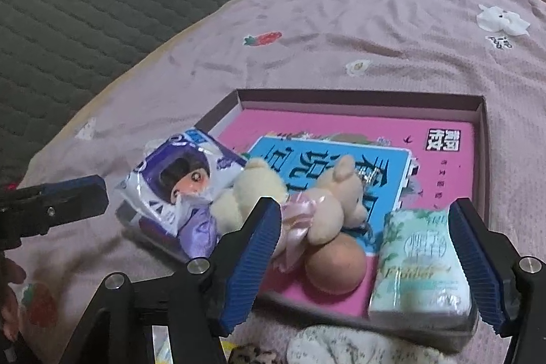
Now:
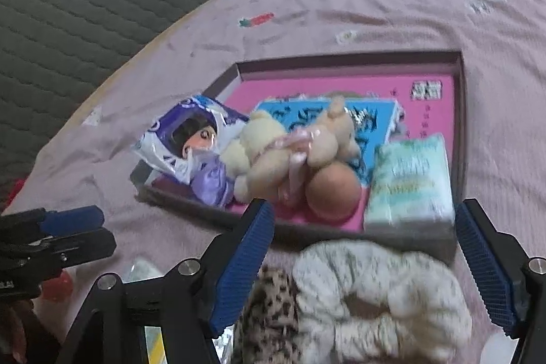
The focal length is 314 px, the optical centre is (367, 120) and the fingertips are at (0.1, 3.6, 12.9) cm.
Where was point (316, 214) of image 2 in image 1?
[315, 287]
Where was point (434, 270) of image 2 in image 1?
out of view
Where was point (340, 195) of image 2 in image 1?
[343, 276]
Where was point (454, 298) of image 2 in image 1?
out of view
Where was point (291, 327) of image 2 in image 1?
out of view
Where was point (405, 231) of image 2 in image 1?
[415, 324]
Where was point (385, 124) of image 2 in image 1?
[397, 180]
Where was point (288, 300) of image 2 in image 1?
out of view
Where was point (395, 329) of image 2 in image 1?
out of view
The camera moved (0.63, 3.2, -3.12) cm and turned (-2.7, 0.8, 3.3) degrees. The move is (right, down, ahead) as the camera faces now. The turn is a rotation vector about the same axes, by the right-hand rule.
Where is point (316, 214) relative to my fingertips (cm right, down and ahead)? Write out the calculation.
Match in image 1: (315, 287)
Lens distortion: too large to triangulate
Depth by eye ≈ 20.8 cm
Right of the camera ≈ -3.5 cm
Down from the camera ≈ 6.4 cm
From the fingertips = (right, down, depth) - fingertips = (-3.5, 6.4, 20.8) - (0.1, 3.6, 12.9) = (-3.6, 2.8, 7.9) cm
Would closing now pinch that exact spot? no
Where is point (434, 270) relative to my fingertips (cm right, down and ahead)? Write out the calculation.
Match in image 1: out of view, so can't triangulate
Depth by eye ≈ 15.4 cm
Right of the camera ≈ 3.6 cm
Down from the camera ≈ 8.1 cm
From the fingertips = (right, down, depth) - fingertips = (3.6, 8.1, 15.4) - (0.1, 3.6, 12.9) = (3.5, 4.5, 2.5) cm
Would closing now pinch that exact spot? no
